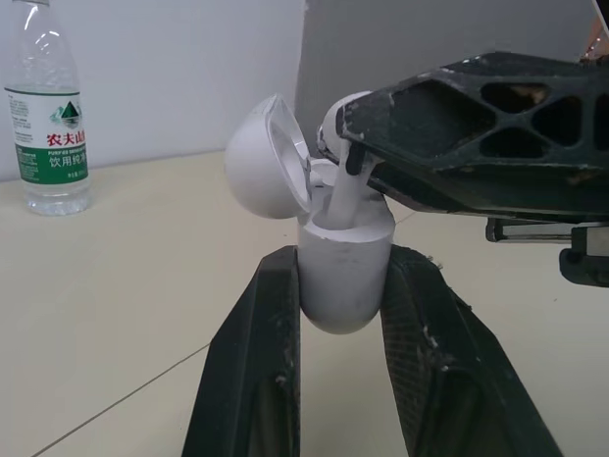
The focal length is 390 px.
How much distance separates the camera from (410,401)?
2.70 inches

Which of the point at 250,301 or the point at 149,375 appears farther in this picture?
the point at 149,375

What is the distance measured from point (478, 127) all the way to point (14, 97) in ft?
1.404

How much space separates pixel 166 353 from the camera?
24.3 centimetres

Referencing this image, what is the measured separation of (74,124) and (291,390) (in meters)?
0.419

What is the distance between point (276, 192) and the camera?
7.6 cm

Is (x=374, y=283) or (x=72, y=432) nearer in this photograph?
(x=374, y=283)

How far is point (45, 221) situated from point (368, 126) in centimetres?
44.2

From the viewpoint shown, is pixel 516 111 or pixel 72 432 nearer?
pixel 516 111

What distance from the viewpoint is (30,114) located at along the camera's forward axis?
0.358 meters

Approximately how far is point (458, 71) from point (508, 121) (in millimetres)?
12

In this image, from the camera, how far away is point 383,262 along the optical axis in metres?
0.079

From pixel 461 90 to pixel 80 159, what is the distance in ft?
1.432

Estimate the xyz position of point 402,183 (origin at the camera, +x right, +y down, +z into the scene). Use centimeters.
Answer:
(1.9, -0.9, 7.3)

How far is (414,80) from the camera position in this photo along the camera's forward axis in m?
0.067

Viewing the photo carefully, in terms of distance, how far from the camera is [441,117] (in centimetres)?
6.6

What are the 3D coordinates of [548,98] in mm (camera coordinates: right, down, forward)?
(40, -21, 61)

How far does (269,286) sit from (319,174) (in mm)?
26

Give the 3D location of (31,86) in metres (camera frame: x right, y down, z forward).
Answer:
(-0.250, -0.130, 0.350)

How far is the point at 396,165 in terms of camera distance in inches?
2.60

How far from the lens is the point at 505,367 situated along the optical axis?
0.061 meters
